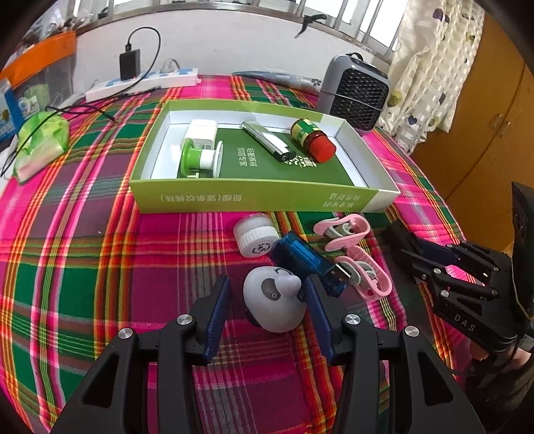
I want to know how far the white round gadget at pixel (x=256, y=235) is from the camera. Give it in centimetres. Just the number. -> 12.3
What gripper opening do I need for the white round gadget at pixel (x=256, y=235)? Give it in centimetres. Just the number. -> 2.5
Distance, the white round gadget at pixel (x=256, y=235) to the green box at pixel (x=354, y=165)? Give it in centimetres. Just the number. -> 19.2
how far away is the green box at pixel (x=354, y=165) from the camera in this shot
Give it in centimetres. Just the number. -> 24.4
